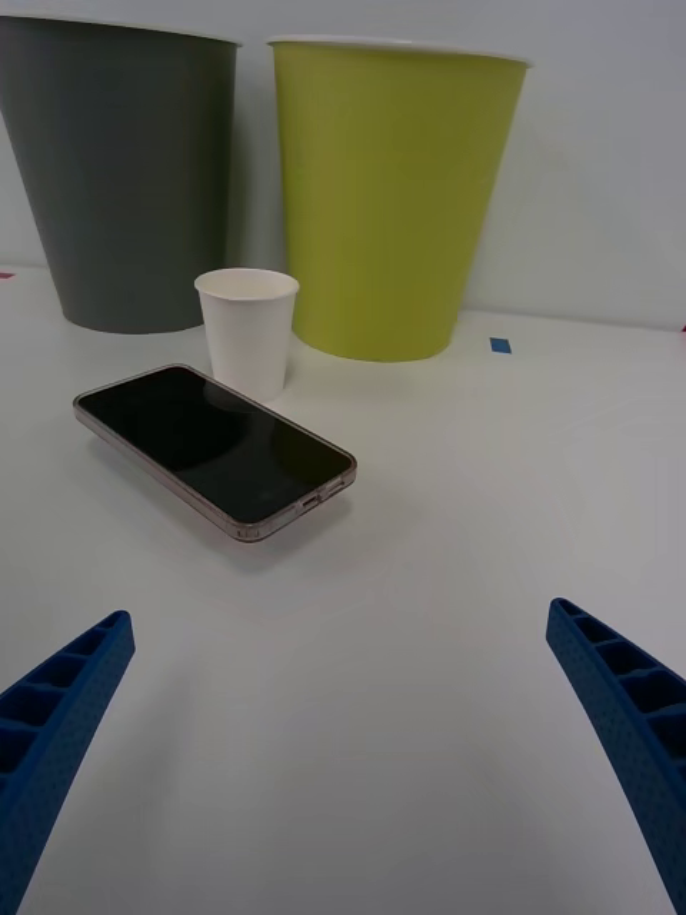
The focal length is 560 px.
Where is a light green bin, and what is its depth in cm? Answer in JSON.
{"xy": [386, 202], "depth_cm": 41.6}
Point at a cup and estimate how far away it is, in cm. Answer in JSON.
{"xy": [245, 329], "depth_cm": 37.4}
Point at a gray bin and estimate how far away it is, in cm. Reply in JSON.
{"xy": [122, 173], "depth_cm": 43.2}
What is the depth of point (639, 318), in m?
0.631
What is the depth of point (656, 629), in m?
0.260
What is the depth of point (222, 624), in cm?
24.5
